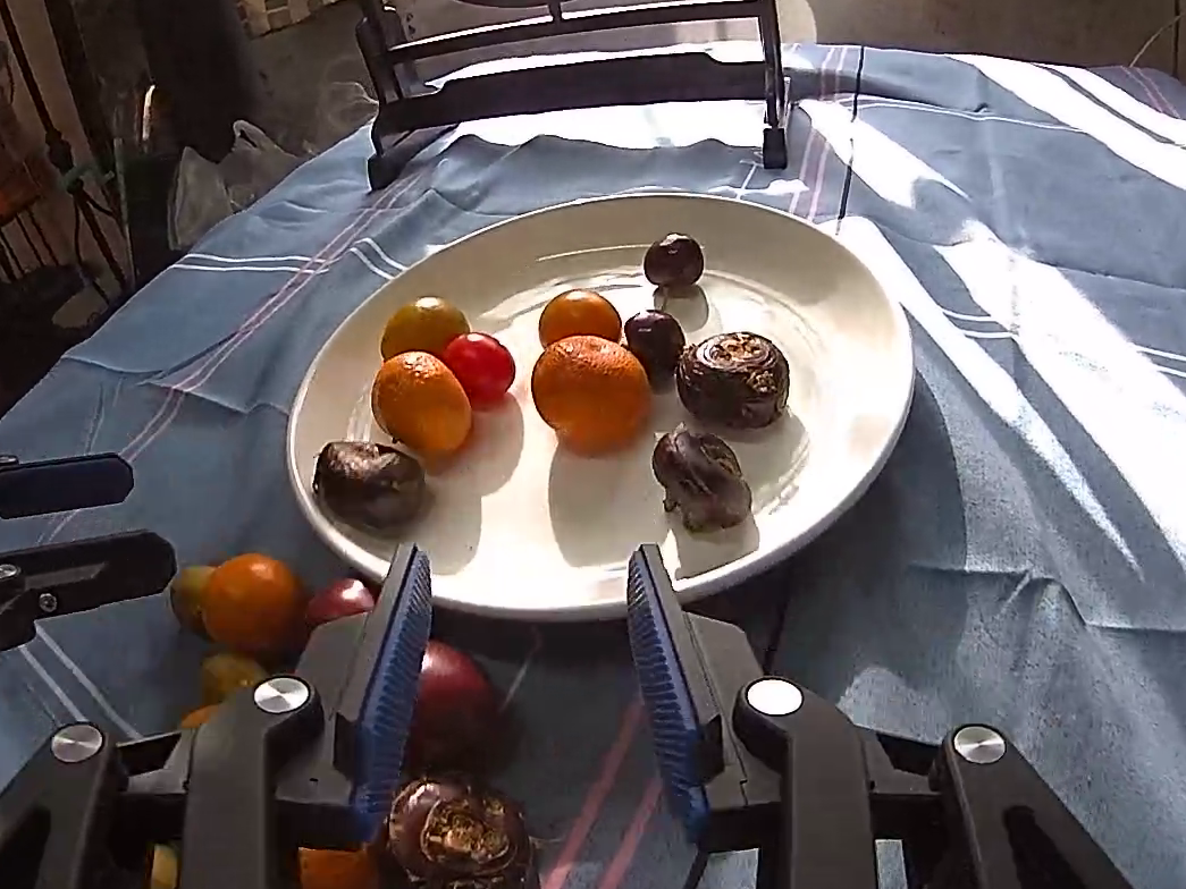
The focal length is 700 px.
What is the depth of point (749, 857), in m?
0.15
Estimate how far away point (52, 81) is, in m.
1.62
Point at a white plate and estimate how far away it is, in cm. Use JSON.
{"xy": [529, 530], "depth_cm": 24.9}
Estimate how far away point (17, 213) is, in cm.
228.5
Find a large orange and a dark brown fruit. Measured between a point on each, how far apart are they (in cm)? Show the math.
Large orange: pixel (593, 391), depth ≈ 25.5 cm
Dark brown fruit: pixel (731, 377), depth ≈ 24.8 cm
Gap in the image plane ≈ 5.1 cm
Depth gap = 25.5 - 24.8 = 0.7 cm
Distance = sqrt(gap in the image plane^2 + depth gap^2) = sqrt(5.1^2 + 0.7^2) = 5.1 cm
